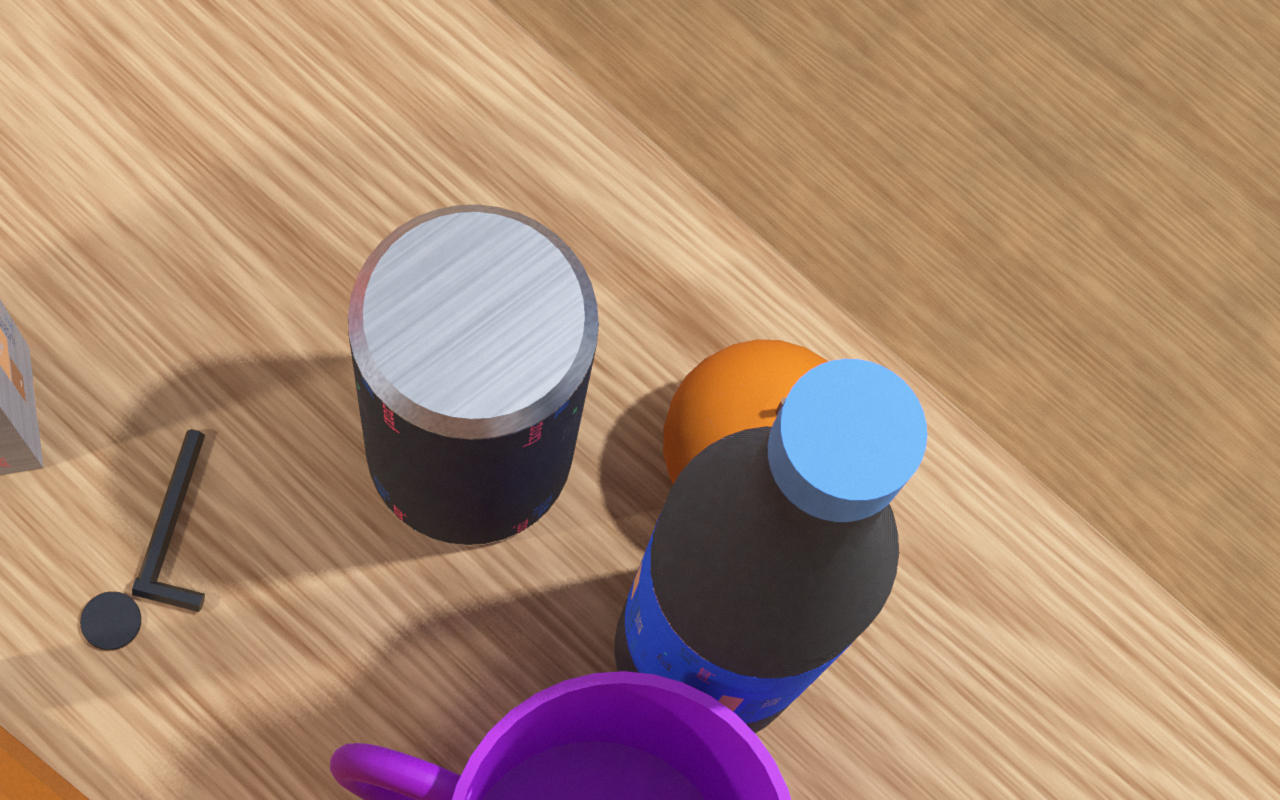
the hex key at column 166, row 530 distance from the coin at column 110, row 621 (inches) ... 1.3
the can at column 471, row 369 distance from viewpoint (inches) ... 19.7
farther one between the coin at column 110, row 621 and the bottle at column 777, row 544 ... coin
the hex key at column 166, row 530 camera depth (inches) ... 23.5
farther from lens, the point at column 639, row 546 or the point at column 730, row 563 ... point at column 639, row 546
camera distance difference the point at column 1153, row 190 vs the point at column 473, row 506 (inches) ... 32.5
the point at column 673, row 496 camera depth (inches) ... 18.7
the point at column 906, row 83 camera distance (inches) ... 55.0
